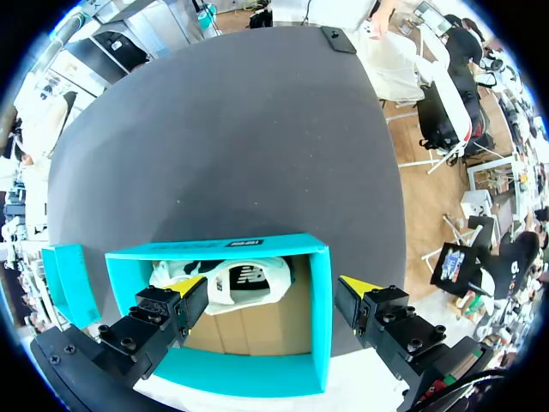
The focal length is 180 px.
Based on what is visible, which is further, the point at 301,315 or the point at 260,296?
the point at 301,315

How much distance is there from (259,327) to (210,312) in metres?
0.148

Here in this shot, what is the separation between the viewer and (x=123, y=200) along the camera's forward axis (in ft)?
1.187

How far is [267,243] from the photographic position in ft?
0.853

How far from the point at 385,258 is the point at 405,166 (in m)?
1.173

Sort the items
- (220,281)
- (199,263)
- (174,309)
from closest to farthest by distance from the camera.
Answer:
(174,309) → (220,281) → (199,263)

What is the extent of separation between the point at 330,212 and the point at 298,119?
205 mm

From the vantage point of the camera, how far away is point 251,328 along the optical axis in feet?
1.096

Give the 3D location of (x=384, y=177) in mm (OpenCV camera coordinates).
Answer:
(244, -72, 338)

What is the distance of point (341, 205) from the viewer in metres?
0.341

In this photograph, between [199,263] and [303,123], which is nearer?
[199,263]

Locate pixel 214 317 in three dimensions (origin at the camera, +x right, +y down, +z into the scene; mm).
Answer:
(-128, 237, 338)

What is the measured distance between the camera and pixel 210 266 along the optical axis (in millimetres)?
268

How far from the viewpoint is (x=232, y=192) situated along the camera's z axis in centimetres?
35.0

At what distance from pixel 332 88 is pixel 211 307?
0.515 m

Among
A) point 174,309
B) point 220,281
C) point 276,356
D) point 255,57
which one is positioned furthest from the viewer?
point 255,57

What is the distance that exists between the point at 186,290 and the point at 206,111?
40.3 cm

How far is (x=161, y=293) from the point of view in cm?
6.9

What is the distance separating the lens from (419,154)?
1.089 meters

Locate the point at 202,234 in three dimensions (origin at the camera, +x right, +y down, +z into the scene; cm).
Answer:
(-14.3, 5.0, 35.0)

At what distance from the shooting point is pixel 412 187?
1092 millimetres

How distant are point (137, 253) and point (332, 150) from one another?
1.313 feet

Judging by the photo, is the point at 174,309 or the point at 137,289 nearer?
the point at 174,309
